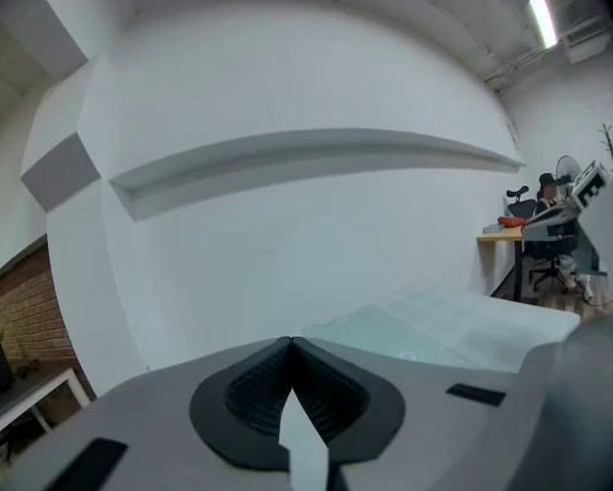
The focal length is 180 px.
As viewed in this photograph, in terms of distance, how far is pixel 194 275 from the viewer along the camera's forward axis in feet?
2.137

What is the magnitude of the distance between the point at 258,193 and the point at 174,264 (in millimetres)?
478

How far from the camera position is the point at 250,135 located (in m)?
0.560

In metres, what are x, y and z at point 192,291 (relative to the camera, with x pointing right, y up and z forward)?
(-0.486, -0.196, 0.646)

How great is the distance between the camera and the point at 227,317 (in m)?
0.685

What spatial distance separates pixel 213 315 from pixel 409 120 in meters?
1.421

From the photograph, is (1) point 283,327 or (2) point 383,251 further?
(2) point 383,251

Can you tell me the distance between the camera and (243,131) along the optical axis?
550mm

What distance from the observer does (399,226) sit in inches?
37.13

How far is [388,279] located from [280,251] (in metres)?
0.604

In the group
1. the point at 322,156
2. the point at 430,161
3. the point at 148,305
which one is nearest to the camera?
the point at 148,305

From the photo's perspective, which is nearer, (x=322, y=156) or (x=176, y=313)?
(x=176, y=313)

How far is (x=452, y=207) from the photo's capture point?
3.629 ft

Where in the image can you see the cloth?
(447, 327)

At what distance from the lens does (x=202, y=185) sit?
26.05 inches

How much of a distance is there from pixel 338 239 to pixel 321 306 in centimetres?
33.1

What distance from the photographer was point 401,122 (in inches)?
31.25

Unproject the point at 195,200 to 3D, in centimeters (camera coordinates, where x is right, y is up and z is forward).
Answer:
(-46.7, 19.6, 65.4)
